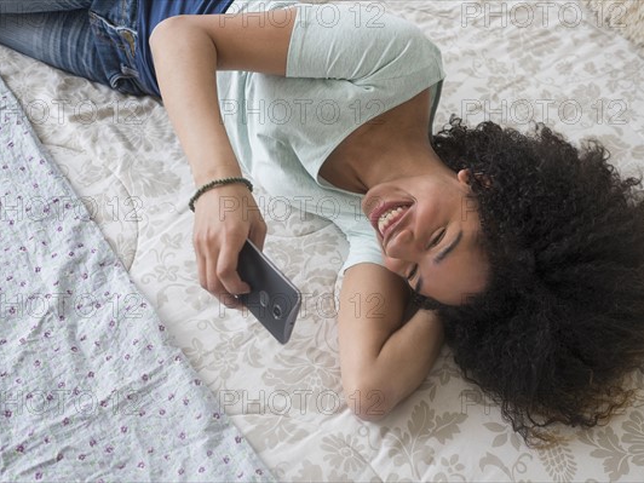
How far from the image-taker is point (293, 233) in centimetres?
117

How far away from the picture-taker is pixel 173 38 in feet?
3.33

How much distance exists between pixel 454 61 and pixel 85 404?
1010 millimetres

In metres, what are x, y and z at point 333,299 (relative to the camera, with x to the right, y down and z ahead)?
(0.02, 0.10, 1.09)

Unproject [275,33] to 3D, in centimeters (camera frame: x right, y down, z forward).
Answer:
(-7, -32, 101)

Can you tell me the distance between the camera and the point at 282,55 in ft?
3.33

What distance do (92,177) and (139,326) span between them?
13.7 inches

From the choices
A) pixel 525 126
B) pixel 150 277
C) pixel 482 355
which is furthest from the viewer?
pixel 525 126

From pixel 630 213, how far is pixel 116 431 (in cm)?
79

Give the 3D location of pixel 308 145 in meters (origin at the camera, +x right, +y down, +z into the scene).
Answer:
(-0.02, -0.15, 1.07)

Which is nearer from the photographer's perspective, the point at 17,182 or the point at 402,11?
the point at 17,182

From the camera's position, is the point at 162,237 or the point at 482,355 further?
the point at 162,237

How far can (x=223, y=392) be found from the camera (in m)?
0.99

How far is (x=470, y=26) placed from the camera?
1506 millimetres

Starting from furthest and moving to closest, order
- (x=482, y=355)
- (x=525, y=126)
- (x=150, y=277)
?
(x=525, y=126) > (x=150, y=277) > (x=482, y=355)

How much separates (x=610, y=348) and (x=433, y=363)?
0.26 metres

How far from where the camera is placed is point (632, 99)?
1.34 metres

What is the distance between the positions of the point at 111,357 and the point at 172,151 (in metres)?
0.44

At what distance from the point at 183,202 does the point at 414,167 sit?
0.43 m

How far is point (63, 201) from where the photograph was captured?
1180 millimetres

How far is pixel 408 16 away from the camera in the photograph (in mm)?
1533

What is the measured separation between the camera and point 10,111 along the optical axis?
130 cm

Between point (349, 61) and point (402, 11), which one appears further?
point (402, 11)
